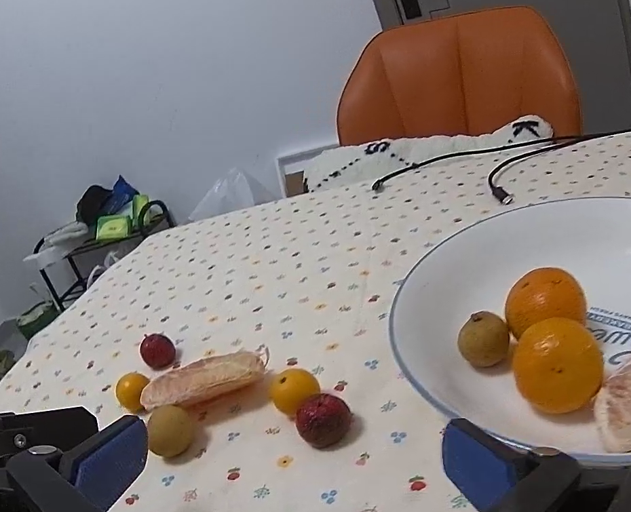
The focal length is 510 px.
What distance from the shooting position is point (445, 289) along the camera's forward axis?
27.4cm

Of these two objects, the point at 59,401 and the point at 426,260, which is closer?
the point at 426,260

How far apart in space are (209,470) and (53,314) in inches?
85.49

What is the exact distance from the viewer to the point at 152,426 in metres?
0.248

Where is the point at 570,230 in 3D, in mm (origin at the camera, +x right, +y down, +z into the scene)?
(159, -18, 290)

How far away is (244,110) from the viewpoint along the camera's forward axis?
1836mm

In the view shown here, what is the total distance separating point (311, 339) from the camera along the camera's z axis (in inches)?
12.56

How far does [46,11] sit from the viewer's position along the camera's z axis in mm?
1737

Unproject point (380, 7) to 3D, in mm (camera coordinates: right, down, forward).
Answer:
(224, -846, 1572)

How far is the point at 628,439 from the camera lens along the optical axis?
0.500ft

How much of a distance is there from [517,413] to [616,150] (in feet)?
1.280

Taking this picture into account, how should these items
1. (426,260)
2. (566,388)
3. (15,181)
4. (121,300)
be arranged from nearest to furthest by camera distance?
1. (566,388)
2. (426,260)
3. (121,300)
4. (15,181)

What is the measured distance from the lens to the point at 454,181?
1.646 feet

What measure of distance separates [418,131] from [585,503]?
3.158 feet

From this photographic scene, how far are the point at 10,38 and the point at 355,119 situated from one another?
178.2 centimetres

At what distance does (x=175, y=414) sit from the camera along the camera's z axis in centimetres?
25.1

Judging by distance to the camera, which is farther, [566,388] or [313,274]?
[313,274]
